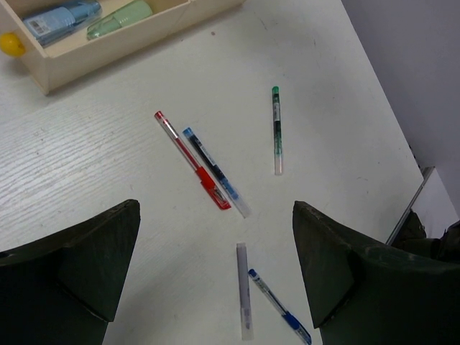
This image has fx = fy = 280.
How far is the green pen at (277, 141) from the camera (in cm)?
45.2
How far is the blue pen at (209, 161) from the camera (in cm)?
37.5
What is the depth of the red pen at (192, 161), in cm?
34.6
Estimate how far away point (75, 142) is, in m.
0.286
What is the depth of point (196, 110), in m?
0.371
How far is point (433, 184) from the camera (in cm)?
70.4
